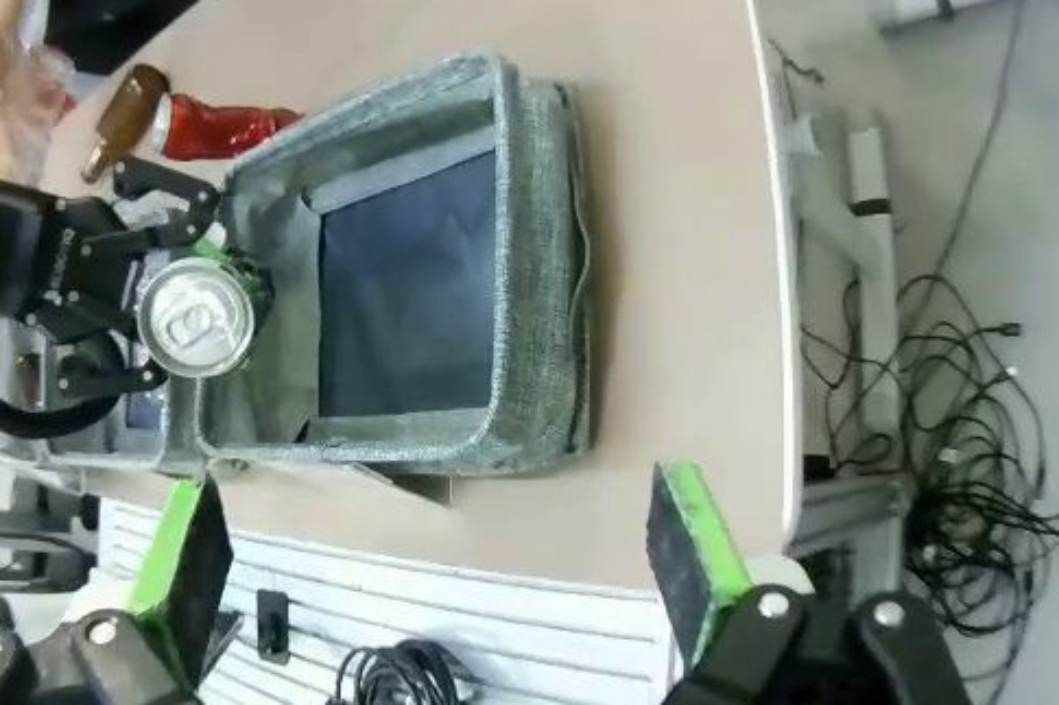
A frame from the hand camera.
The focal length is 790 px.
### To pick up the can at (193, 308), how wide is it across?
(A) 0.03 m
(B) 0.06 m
B

